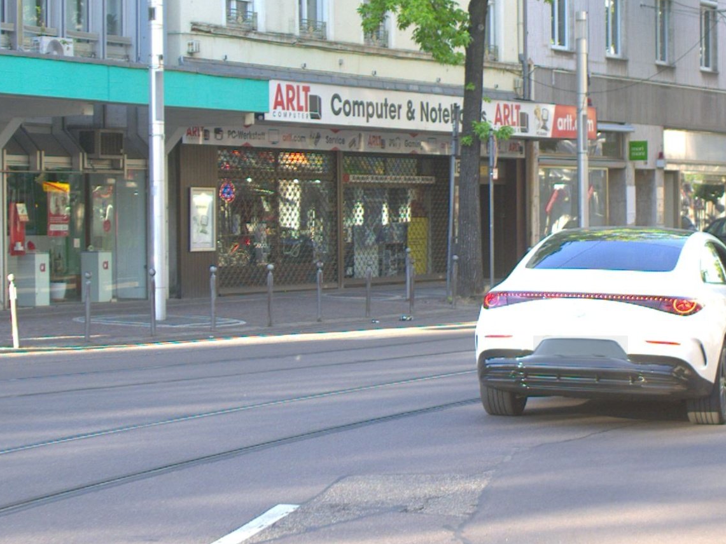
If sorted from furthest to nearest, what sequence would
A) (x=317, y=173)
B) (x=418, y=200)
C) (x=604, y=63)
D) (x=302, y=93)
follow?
(x=604, y=63), (x=418, y=200), (x=317, y=173), (x=302, y=93)

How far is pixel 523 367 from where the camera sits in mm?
15456

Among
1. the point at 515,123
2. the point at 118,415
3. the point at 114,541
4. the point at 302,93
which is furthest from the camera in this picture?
the point at 515,123

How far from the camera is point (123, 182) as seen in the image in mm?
39543

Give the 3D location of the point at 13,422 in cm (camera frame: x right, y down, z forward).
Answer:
(-261, 112, 1624)

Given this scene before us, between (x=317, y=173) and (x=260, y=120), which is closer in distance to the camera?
(x=260, y=120)

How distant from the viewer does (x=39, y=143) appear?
35933 mm

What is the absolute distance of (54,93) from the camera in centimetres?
3219

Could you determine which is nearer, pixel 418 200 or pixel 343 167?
pixel 343 167

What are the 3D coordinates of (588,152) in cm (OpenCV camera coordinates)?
(555, -292, 5410)

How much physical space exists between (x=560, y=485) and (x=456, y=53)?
2710 centimetres

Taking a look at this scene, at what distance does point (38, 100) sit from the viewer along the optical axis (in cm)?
3456

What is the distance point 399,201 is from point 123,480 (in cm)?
3369

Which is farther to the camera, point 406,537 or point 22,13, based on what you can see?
point 22,13

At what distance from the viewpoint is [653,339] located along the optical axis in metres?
15.2

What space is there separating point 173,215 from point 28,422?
669 inches

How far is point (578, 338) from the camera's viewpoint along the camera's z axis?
1532cm

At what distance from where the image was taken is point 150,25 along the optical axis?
3901 centimetres

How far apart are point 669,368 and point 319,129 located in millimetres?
28103

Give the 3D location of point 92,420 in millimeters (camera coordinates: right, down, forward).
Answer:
(-2034, 1110, 16339)

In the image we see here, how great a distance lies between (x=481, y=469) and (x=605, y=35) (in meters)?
42.0

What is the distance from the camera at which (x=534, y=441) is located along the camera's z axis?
15.1m

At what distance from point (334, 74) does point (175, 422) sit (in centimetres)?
2762
